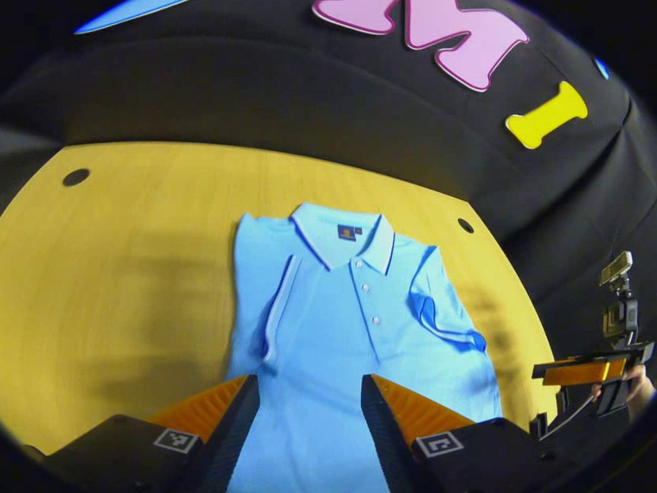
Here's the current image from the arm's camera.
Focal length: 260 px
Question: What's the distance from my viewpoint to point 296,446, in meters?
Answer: 0.156 m

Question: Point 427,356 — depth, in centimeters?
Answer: 27.6 cm

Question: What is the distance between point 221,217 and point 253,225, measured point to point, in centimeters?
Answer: 4.7 cm

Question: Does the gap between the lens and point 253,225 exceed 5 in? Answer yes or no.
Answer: yes

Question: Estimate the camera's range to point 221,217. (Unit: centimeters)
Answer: 32.0 cm

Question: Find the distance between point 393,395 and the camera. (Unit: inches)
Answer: 4.1 in

